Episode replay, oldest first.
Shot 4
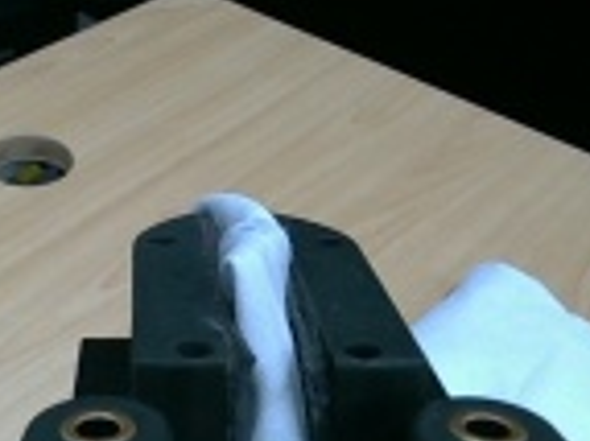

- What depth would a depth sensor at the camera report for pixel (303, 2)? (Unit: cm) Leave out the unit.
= 127.3
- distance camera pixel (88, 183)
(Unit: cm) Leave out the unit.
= 46.7
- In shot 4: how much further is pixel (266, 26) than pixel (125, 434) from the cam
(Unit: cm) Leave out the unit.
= 57.3
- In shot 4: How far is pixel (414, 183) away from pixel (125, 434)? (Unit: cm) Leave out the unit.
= 45.7
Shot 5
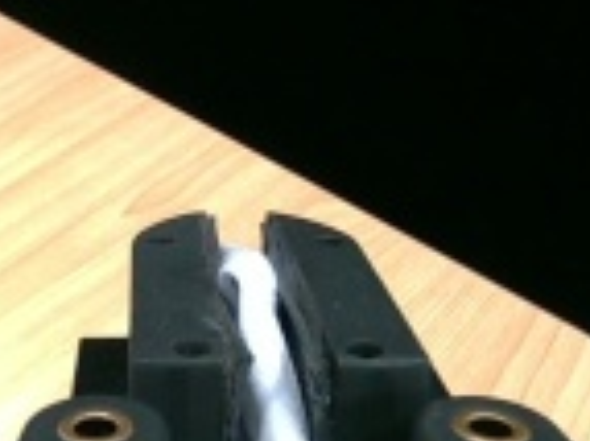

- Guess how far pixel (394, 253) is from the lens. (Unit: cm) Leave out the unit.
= 39.2
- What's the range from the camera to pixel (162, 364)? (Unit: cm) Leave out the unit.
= 8.0
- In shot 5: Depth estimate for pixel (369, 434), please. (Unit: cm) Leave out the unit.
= 8.4
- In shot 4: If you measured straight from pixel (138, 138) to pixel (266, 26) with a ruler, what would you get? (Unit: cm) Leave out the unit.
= 17.5
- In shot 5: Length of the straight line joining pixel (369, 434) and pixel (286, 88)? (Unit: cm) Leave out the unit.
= 96.0
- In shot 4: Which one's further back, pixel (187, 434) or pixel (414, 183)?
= pixel (414, 183)
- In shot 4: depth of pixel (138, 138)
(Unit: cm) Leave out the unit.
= 51.0
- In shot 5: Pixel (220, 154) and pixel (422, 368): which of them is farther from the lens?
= pixel (220, 154)
